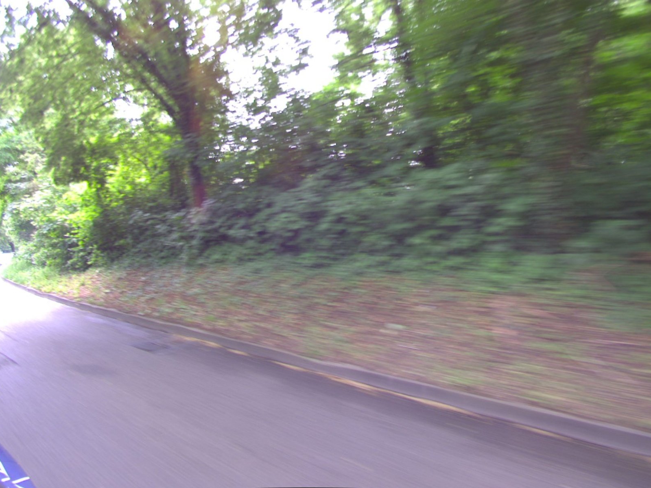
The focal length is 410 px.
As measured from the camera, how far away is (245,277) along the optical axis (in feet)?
28.7

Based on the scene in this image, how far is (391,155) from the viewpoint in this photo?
384 inches

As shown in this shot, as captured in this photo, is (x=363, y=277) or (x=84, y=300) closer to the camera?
(x=363, y=277)

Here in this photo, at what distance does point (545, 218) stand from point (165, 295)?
25.5 feet

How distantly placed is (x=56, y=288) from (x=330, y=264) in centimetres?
1122

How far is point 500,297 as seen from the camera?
5.47 metres

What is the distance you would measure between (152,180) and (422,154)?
455 inches

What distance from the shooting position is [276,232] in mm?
8957

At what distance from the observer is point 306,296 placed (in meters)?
7.06

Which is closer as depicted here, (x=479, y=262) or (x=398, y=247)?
(x=479, y=262)

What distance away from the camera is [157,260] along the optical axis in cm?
1186

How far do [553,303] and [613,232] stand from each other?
4.98ft

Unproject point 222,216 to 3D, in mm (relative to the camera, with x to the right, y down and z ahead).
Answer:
(-2696, -709, 10498)

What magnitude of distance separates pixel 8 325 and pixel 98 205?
22.5 ft

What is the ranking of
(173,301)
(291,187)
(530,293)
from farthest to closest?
(291,187) > (173,301) > (530,293)

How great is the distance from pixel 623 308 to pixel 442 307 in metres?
1.96

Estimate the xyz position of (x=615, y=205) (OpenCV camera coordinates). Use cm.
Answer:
(390, -50, 563)

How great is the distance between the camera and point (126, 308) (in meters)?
9.06

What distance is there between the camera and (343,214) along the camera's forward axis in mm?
7688

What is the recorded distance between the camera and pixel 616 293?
4.78m

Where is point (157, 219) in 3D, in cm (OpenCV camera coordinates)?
(-512, -73, 1220)

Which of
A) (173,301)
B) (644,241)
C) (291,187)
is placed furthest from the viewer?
(291,187)
